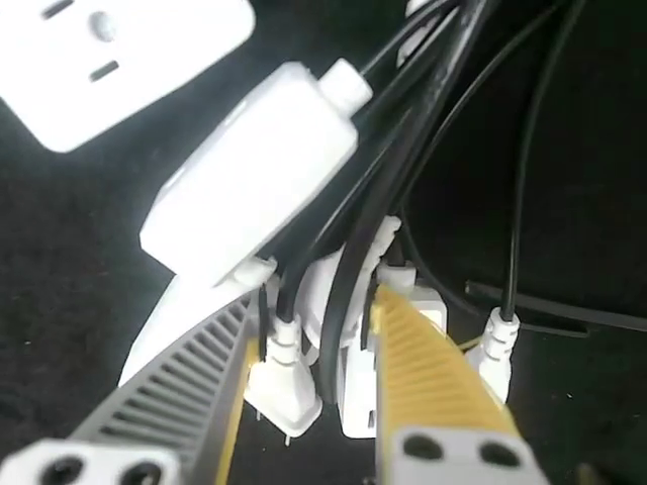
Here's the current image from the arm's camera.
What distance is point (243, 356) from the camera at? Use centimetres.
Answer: about 10.6 cm
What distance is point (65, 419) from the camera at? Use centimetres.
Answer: about 16.2 cm
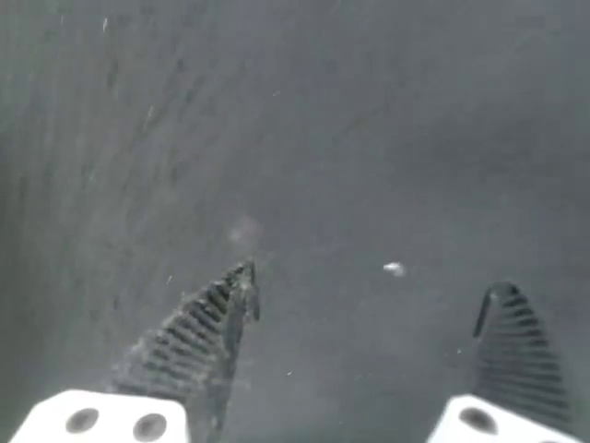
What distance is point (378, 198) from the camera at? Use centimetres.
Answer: about 22.4 cm
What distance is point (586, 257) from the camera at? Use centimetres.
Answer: about 23.1 cm
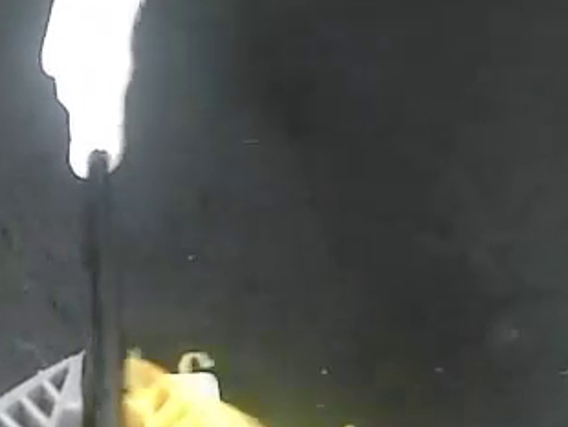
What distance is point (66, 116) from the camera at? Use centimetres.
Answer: about 22.1 cm
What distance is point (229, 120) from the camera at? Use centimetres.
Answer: about 22.8 cm
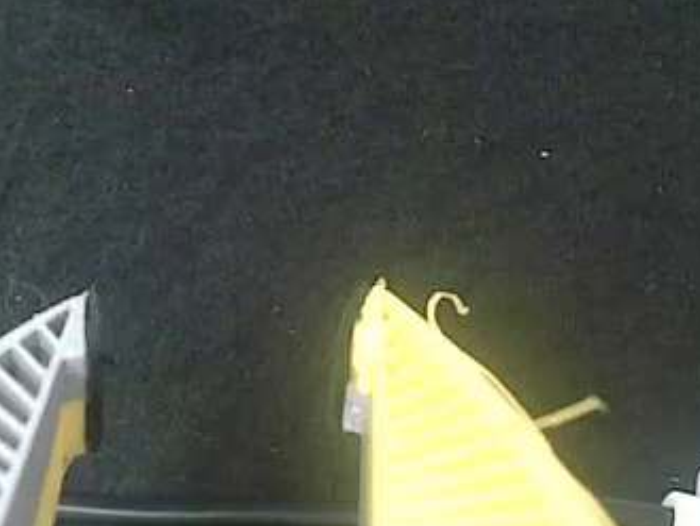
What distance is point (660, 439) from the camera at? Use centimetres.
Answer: about 20.3 cm
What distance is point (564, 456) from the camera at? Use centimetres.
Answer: about 19.6 cm
